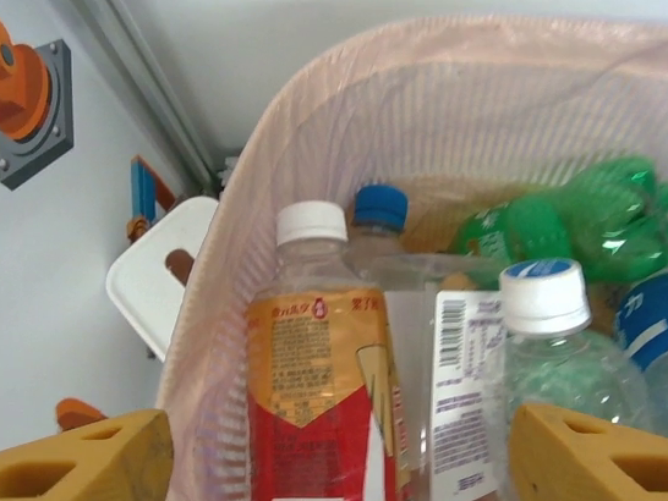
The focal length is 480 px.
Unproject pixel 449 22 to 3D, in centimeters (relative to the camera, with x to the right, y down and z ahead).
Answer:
(5.0, -9.9, 20.8)

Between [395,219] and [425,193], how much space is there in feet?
0.102

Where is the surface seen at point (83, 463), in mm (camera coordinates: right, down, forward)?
(-37, 31, 69)

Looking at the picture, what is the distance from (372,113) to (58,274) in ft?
0.870

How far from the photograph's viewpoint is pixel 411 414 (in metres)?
0.201

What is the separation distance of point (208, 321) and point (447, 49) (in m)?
0.157

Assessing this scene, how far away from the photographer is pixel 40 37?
0.334m

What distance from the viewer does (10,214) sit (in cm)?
30.8

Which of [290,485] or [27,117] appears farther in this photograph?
[27,117]

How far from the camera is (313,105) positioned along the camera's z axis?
0.220m

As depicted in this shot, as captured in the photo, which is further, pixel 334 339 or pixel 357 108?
pixel 357 108

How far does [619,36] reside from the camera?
19.7cm

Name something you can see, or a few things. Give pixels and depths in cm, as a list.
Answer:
- red-and-orange-labelled bottle (313, 446): 16.1 cm
- small white container (159, 276): 40.0 cm

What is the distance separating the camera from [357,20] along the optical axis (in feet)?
1.430

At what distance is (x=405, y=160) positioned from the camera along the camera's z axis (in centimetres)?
26.7

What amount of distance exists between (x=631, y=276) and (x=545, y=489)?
18.9cm

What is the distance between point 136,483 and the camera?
80mm

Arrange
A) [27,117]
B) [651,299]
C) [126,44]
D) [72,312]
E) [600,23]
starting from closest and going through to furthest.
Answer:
[600,23]
[651,299]
[27,117]
[72,312]
[126,44]
